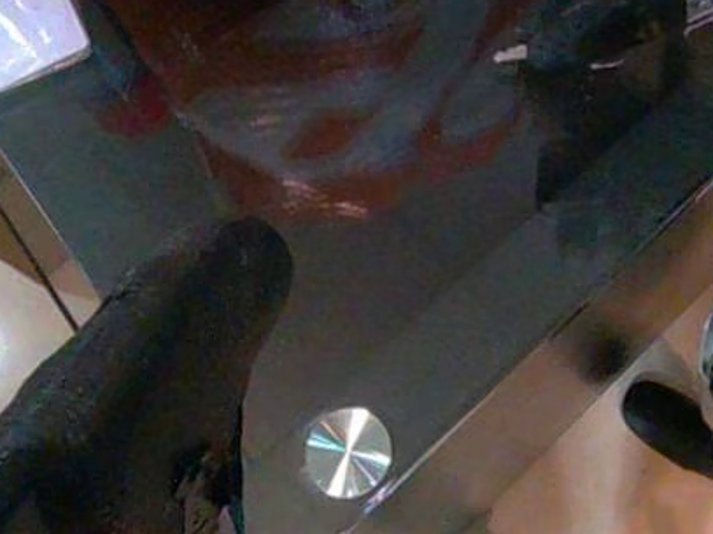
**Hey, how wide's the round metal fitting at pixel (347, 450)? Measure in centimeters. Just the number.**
2.7

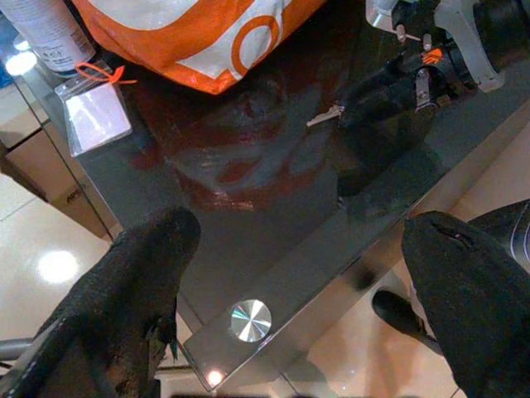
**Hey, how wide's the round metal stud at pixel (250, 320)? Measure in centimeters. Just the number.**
2.7

